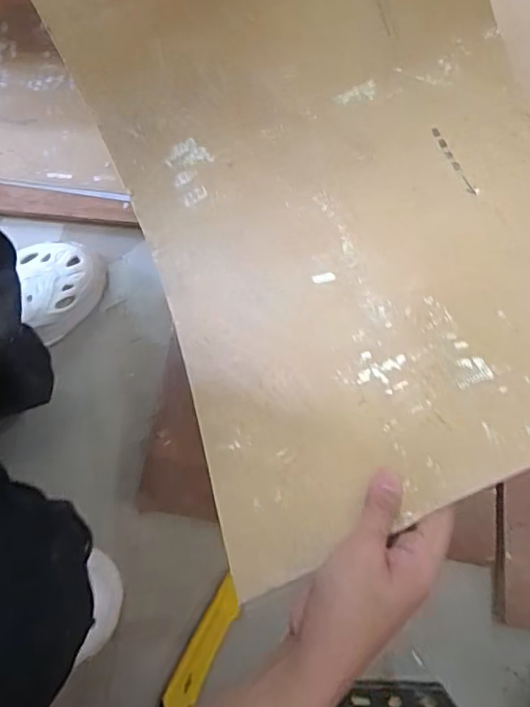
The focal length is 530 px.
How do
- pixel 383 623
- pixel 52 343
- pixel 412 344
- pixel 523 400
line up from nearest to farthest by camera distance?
pixel 383 623, pixel 523 400, pixel 412 344, pixel 52 343

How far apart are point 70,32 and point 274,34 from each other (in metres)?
0.191

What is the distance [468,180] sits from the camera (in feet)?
1.551

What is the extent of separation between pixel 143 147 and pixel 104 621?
1.488 ft

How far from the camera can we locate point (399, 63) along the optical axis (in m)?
0.458

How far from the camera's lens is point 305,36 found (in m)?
0.440

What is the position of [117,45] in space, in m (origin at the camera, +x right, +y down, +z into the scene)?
(-0.140, -0.286, 0.431)

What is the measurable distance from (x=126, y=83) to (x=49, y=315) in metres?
0.278

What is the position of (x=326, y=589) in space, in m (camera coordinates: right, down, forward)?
(0.035, 0.123, 0.367)

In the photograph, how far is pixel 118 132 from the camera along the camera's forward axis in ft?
1.548

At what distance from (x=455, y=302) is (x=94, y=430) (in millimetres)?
424

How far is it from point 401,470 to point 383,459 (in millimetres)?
14

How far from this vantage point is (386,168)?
482 millimetres

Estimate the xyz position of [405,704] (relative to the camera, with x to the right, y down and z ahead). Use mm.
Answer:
(127, 296, 617)

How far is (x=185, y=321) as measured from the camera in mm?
496

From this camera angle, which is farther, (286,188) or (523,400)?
(286,188)

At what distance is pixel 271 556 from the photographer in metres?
0.413

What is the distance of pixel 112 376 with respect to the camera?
2.145 feet

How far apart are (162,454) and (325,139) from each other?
0.386 m

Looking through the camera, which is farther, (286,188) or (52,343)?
(52,343)

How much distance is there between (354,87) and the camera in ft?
1.523

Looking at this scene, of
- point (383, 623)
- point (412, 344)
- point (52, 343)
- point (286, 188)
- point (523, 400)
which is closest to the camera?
point (383, 623)

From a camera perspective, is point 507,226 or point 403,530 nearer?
point 403,530
